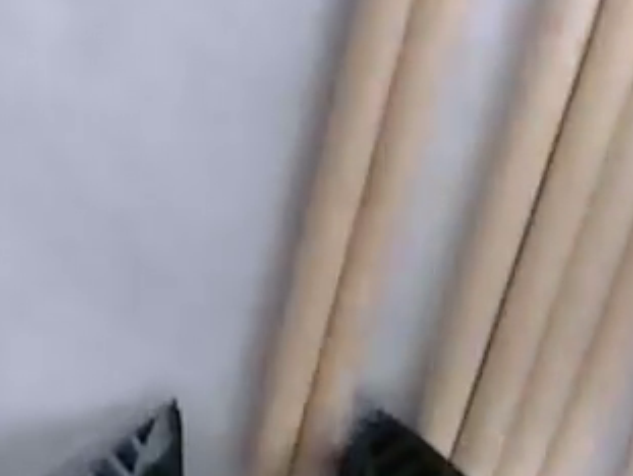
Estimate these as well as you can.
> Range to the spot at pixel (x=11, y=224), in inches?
4.8 inches
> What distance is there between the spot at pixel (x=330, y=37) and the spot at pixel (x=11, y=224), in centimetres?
4.9 centimetres
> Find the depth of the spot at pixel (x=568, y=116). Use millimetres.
118 millimetres
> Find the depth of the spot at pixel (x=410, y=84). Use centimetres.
11.6 centimetres
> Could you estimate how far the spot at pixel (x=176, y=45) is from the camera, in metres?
0.114 metres
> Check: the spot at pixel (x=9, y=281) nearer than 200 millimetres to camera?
yes
